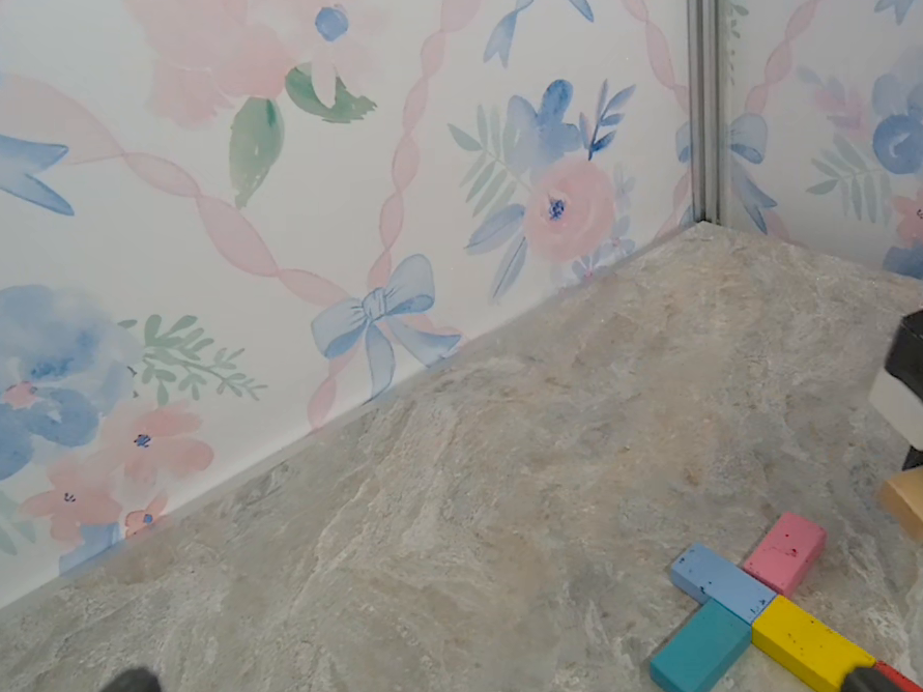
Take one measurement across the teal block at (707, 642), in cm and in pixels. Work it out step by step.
Actual size ≈ 6.1 cm
Opposite edges: (665, 691), (733, 615)
Size in the image = √((733 - 665)² + (691 - 615)²) = 102 px
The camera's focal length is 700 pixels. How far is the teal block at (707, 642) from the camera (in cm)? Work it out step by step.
Distance = focal length · actual size / size in the image = 700 · 6.1 / 102 = 41.9 cm
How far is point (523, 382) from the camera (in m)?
0.682
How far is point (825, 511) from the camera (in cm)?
49.6
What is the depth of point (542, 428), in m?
0.621
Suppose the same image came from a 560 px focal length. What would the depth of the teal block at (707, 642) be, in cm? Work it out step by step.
Distance = focal length · actual size / size in the image = 560 · 6.1 / 102 = 33.5 cm
